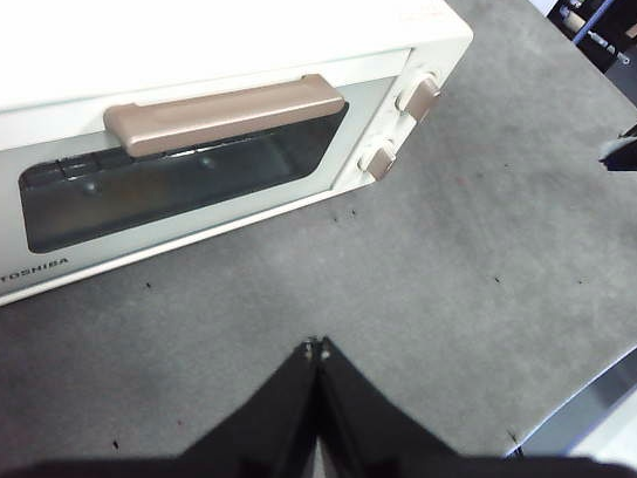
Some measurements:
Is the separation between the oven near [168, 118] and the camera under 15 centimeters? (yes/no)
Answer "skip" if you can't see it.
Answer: no
